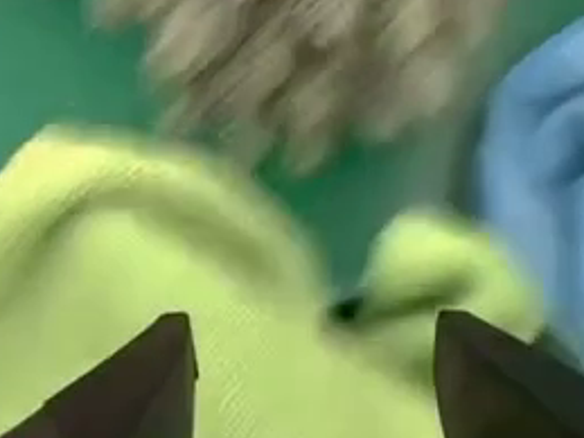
How far off is the point at 10,91 from the point at 174,186, in millimetres? Return JSON.
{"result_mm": 204}
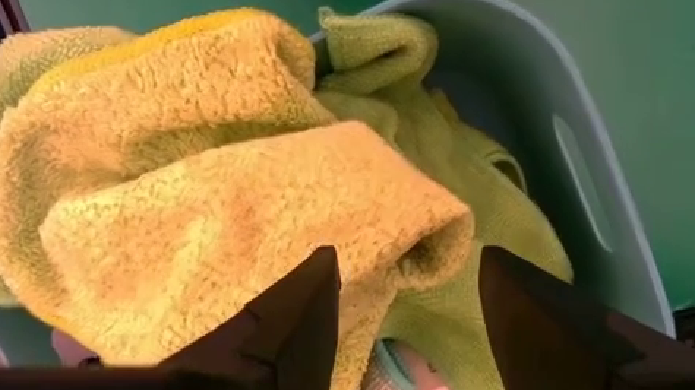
How far off is the point at 534,75 from the point at 24,129, in millimetres? Return JSON.
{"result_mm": 178}
